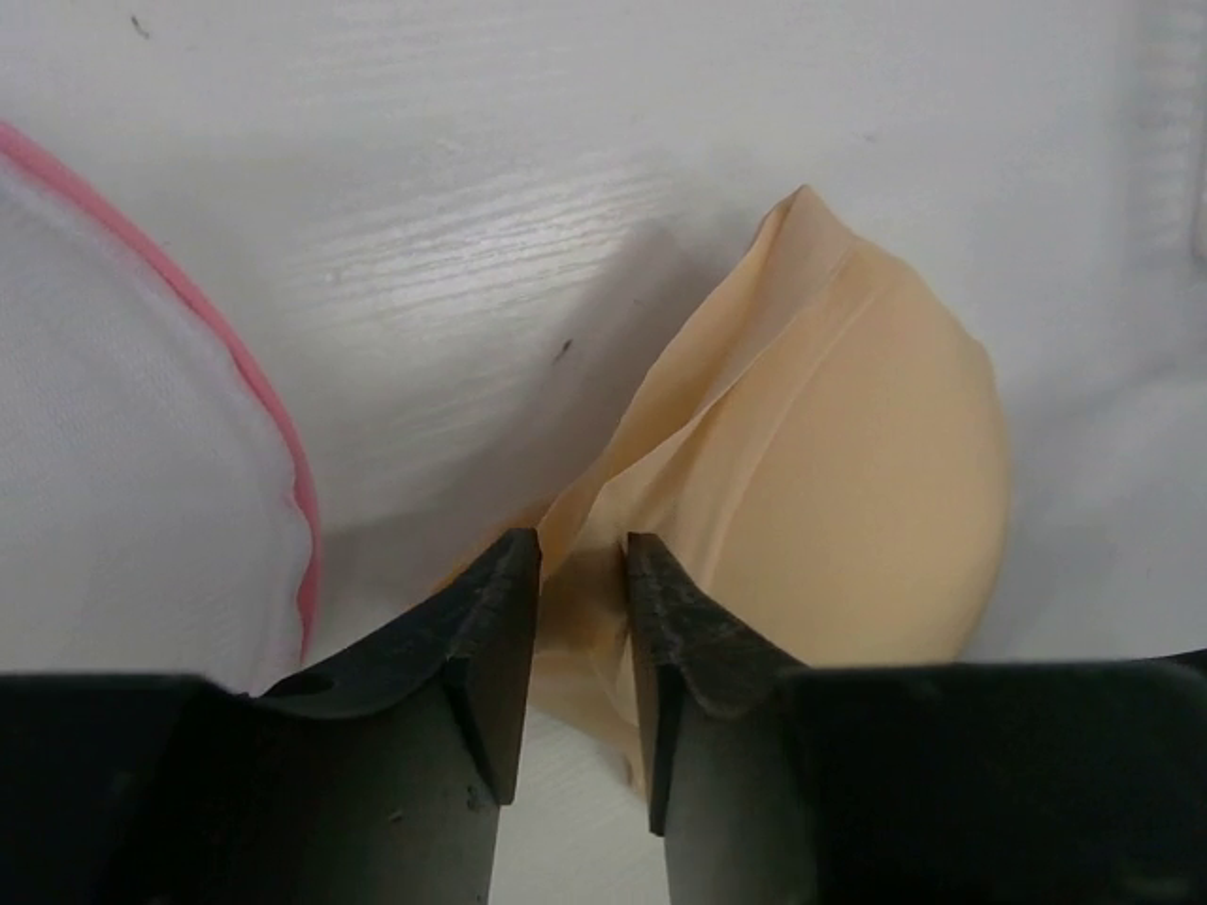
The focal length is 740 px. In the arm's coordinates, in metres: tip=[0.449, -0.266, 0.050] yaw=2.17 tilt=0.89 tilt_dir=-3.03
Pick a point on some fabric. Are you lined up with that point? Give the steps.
Fabric: pixel (161, 519)
Going straight down, the gripper lands at: (579, 543)
Error right in the picture ≈ -0.073 m
Error up in the picture ≈ 0.009 m
Picture right, in the arm's axes = (cos(yaw), sin(yaw)) = (cos(2.17), sin(2.17)) = (-0.564, 0.826)
Picture up, in the arm's axes = (-sin(yaw), cos(yaw)) = (-0.826, -0.564)
Move = error right × picture right + error up × picture up = -0.073 × (-0.564, 0.826) + 0.009 × (-0.826, -0.564) = (0.034, -0.065) m
Target = tip + move = (0.449, -0.266) + (0.034, -0.065) = (0.483, -0.331) m
Distance to move = √(0.034² + (-0.065)²) = 0.073 m
Lined up (within 0.02 m)? 0.073 ≥ 0.02, so no
